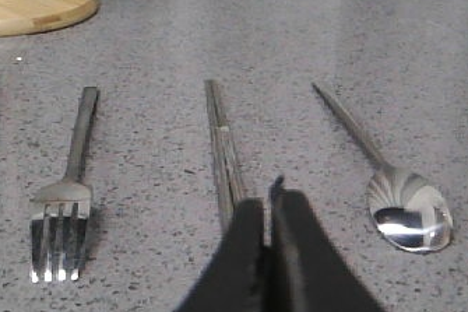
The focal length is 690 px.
Question: If a robot asked for the item further left, in the camera's view, chose wrongly, which did it take, the fork at (x=60, y=206) or the spoon at (x=408, y=210)?
Answer: The spoon.

Question: Looking from the camera, where would a wedge on the spoon at (x=408, y=210) stop it from drifting sideways into the fork at (x=60, y=206), right or left?
Answer: Left.

